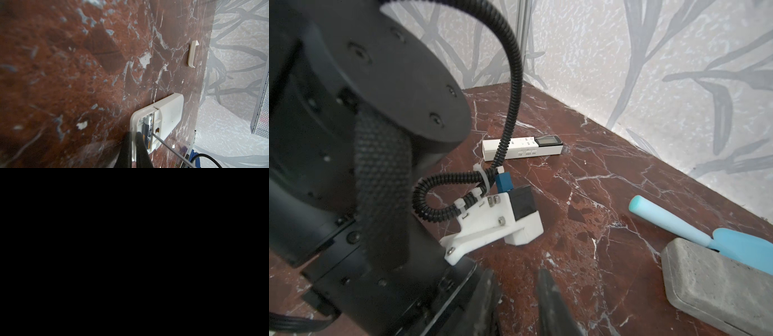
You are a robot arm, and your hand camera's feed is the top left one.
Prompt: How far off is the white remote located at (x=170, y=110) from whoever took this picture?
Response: 135 mm

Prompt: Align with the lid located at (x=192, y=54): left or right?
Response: right

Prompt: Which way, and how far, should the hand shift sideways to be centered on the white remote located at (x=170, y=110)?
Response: right by 53 mm

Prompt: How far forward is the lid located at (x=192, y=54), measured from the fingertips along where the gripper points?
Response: 158 mm

